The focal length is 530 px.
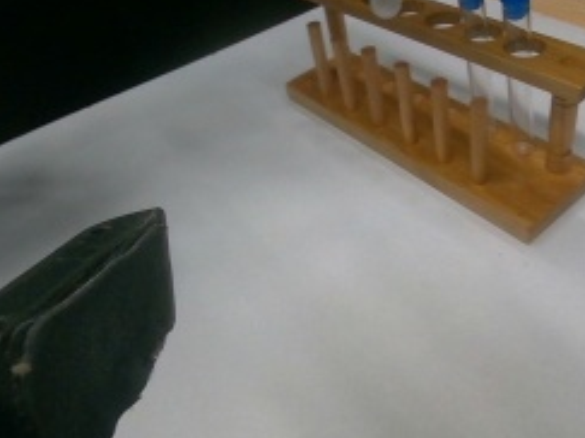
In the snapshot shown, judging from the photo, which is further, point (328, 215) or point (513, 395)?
point (328, 215)

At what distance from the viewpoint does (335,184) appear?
352mm

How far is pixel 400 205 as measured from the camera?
0.323 meters

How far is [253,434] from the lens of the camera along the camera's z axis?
0.803 ft

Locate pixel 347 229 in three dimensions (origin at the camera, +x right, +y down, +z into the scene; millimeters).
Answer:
(35, 7, 320)

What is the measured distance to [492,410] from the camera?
0.222 meters

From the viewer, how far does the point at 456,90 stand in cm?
39.7

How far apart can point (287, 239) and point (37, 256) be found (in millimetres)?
170

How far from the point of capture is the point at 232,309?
0.299m

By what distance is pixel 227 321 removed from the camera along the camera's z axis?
0.966ft

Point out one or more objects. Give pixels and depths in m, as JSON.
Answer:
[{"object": "rack", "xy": [441, 128], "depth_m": 0.300}]

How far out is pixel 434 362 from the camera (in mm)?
244

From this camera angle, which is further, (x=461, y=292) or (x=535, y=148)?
(x=535, y=148)

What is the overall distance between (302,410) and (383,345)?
4.9 centimetres

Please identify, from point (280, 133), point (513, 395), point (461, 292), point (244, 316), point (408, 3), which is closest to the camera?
point (513, 395)

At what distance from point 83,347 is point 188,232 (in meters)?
0.286

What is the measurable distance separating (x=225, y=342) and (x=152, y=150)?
0.202 meters

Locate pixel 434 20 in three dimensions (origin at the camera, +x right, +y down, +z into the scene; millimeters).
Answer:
(88, -123, 310)
